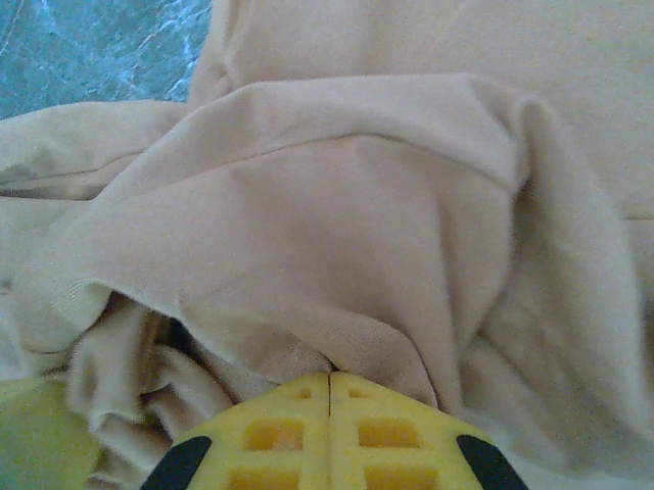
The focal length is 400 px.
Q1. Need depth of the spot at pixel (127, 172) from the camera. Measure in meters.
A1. 0.105 meters

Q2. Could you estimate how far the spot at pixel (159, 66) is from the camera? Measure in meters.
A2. 0.134 meters

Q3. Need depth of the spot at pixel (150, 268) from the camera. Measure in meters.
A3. 0.093 meters

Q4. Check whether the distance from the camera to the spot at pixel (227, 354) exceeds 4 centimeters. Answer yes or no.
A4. yes

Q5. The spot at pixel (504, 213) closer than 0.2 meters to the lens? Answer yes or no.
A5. yes

